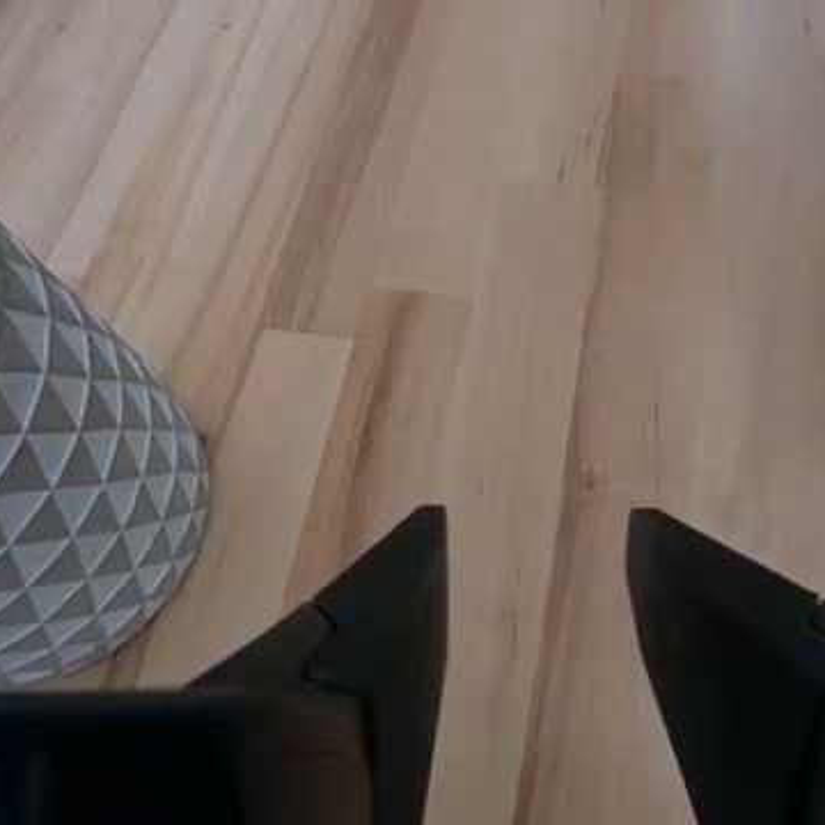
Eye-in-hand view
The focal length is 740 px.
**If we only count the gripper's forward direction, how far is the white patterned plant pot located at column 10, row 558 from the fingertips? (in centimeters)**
7.2 cm.

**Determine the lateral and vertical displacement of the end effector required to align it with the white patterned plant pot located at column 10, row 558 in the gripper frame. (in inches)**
In gripper coordinates, pointing the fingers straight at the white patterned plant pot located at column 10, row 558 calls for a shift of 5.2 in left and 1.8 in down.

